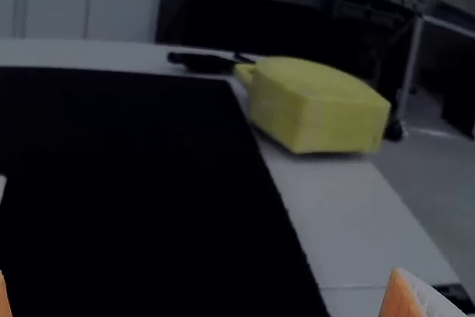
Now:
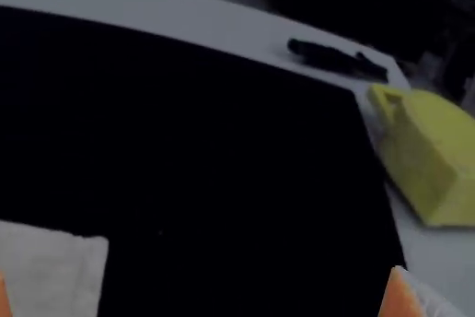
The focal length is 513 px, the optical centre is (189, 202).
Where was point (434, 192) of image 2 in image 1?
[291, 120]
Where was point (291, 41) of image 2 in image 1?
[170, 54]
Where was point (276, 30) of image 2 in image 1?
[163, 54]
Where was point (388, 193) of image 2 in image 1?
[257, 137]
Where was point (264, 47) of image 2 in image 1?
[150, 65]
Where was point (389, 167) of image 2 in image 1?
[255, 119]
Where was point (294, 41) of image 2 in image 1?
[172, 54]
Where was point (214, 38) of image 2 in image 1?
[106, 65]
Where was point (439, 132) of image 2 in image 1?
[289, 75]
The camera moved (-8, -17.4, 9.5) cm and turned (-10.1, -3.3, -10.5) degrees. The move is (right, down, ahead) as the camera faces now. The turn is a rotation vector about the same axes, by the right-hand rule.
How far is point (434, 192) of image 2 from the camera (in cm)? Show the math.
Match in image 1: (291, 120)
Lens distortion: too large to triangulate
Estimated depth ≈ 51.1 cm
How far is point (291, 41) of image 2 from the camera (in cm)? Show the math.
Match in image 1: (170, 54)
Lens distortion: too large to triangulate
Estimated depth ≈ 76.3 cm
